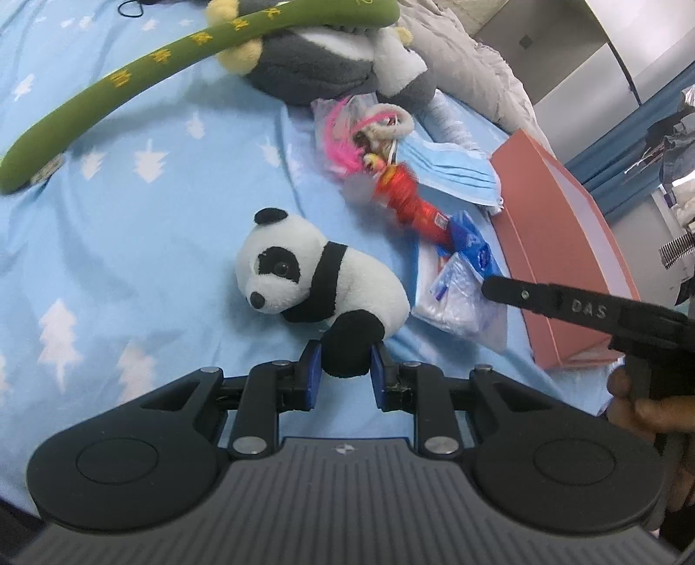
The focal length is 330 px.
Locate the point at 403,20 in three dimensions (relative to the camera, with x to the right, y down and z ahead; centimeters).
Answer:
(11.5, -51.4, 50.9)

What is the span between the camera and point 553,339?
322 millimetres

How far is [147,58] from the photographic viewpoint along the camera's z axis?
0.17 metres

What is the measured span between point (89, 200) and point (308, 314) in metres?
0.17

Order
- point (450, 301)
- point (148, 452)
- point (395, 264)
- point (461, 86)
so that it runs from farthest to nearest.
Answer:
point (461, 86) > point (395, 264) > point (450, 301) > point (148, 452)

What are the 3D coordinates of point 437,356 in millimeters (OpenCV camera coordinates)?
(72, 67, 246)

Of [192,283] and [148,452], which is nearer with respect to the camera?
[148,452]

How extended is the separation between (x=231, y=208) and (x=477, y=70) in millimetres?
673

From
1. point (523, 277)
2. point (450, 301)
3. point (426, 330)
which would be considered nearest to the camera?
point (450, 301)

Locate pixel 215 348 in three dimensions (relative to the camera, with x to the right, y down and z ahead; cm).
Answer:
(-7.6, 4.4, 17.4)

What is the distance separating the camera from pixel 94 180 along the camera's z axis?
17.4 cm

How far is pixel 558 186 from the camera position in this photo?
0.35 metres

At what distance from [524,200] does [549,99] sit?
5.916ft

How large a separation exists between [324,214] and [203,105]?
6.33 inches

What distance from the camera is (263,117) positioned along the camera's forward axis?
0.29m

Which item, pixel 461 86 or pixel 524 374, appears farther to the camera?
pixel 461 86

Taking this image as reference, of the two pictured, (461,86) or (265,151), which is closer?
(265,151)

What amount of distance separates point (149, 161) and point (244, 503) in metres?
0.24

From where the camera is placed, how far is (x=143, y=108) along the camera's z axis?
222 millimetres

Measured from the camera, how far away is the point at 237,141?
0.857 feet

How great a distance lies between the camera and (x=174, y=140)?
0.23m

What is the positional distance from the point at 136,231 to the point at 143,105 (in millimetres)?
141

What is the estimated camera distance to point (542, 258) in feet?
1.18
